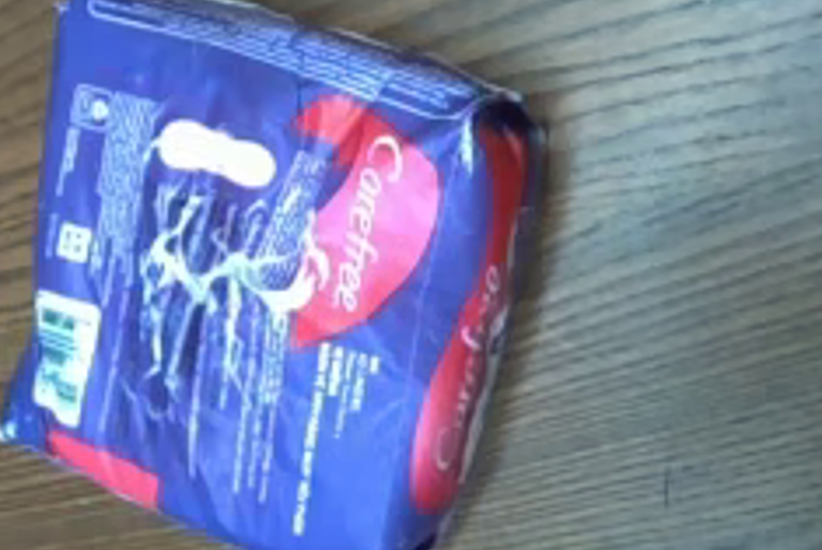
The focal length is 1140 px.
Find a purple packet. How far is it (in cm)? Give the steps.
Location: (285, 166)
Edge pixels: (182, 521), (322, 33)
Span in pixels = √((322 - 182)² + (521 - 33)²) = 508 px
Real span ≈ 12.6 cm
Distance = focal length · real span / span in pixels = 1140 · 12.6 / 508 = 28.3 cm
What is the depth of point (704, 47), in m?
0.286
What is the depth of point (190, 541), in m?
0.354
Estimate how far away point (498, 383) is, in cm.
31.6
